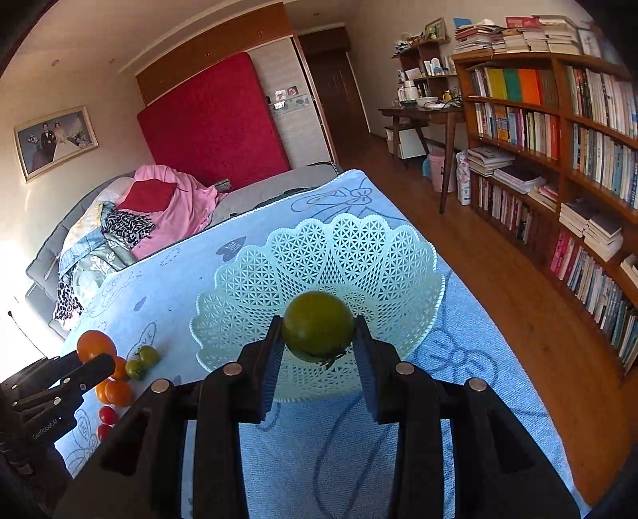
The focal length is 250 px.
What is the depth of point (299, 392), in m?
0.131
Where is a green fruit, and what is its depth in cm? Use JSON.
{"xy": [318, 328], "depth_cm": 10.5}
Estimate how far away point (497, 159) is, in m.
1.096
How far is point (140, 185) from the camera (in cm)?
159.1
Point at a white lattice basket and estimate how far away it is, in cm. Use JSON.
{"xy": [382, 269], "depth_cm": 24.4}
